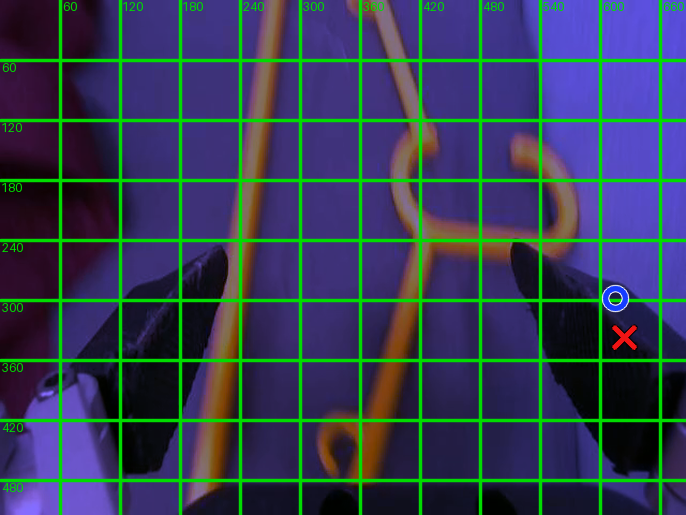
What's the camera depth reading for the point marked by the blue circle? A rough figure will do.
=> 0.09 metres
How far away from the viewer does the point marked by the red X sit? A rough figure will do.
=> 0.08 metres
